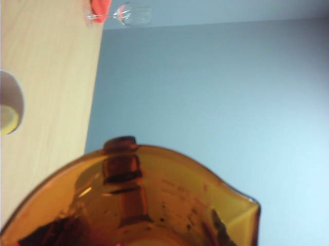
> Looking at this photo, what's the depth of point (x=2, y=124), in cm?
The camera is separated from point (x=2, y=124) by 23.3 centimeters.
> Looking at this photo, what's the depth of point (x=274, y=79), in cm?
The camera is separated from point (x=274, y=79) by 210.1 centimeters.
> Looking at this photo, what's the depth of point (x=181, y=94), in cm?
The camera is separated from point (x=181, y=94) by 208.4 centimeters.
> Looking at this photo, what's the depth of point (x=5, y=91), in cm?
The camera is separated from point (x=5, y=91) by 29.1 centimeters.
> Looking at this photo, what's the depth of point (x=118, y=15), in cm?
The camera is separated from point (x=118, y=15) by 76.2 centimeters.
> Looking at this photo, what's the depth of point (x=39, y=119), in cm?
The camera is separated from point (x=39, y=119) by 48.7 centimeters.
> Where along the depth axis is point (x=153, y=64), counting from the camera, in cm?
The distance between the lens and point (x=153, y=64) is 226.4 centimeters.
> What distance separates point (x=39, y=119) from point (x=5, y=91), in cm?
Point (x=5, y=91) lies at a distance from point (x=39, y=119) of about 20.9 centimeters.
